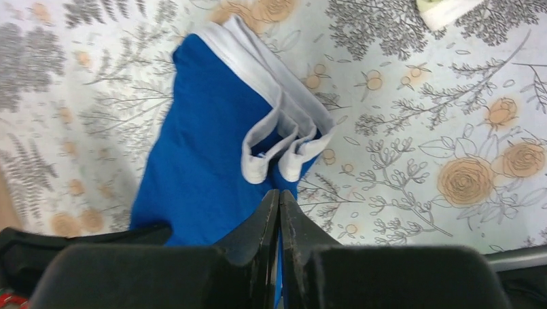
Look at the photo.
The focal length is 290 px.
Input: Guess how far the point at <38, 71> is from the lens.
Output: Close to 29.8 cm.
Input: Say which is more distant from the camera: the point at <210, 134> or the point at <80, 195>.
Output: The point at <80, 195> is further.
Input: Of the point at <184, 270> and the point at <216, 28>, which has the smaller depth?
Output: It looks like the point at <184, 270> is nearer.
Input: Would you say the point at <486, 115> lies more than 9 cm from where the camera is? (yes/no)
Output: Yes
